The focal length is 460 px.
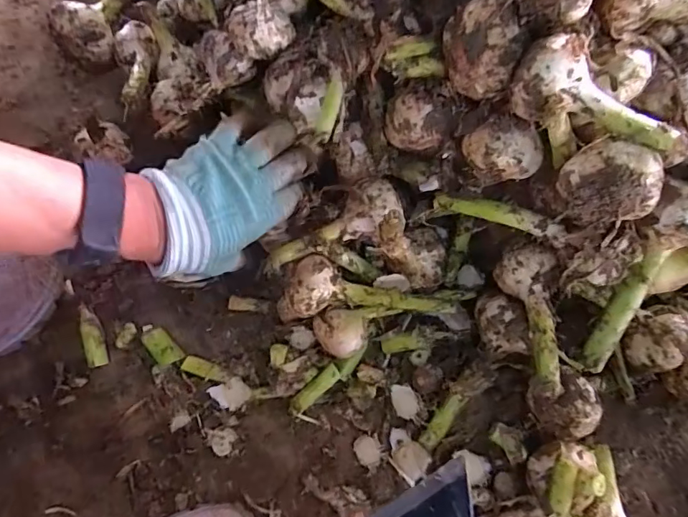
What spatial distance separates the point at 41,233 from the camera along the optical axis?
254 mm

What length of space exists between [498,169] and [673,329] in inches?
7.17

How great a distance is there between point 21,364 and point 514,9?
0.468m

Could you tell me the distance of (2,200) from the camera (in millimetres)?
236

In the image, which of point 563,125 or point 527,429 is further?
point 527,429

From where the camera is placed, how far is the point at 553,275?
34.2cm

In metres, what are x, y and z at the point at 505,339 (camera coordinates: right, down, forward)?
(0.125, 0.063, 0.354)

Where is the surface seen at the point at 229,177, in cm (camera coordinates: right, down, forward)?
(-8.0, -5.7, 32.1)

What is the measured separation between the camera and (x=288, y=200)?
14.06 inches

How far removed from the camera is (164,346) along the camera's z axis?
38.9 centimetres

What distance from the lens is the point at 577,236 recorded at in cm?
31.2

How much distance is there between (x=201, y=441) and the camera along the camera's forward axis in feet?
1.268

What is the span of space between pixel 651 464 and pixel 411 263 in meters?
0.254

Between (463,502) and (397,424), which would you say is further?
(397,424)

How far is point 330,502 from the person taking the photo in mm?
369

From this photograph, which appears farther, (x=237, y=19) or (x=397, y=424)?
(x=397, y=424)

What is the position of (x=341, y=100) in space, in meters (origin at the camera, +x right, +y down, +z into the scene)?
(-0.001, -0.116, 0.337)

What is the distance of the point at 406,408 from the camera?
1.239ft

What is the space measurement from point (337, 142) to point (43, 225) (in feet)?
0.675

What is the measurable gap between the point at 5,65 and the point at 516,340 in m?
0.560

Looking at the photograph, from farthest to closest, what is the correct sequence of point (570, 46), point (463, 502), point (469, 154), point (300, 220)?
1. point (300, 220)
2. point (469, 154)
3. point (570, 46)
4. point (463, 502)

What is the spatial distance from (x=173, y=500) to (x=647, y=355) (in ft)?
1.291

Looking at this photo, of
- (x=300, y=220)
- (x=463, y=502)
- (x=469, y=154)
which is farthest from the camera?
(x=300, y=220)
